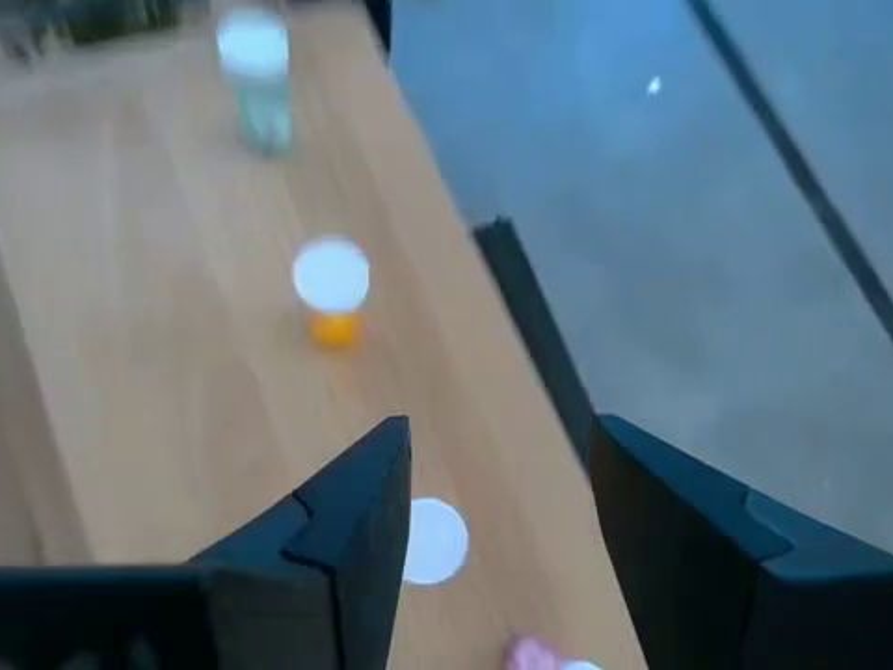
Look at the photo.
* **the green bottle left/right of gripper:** left
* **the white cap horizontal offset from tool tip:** left: 1.6 centimeters
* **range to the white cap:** 19.3 centimeters
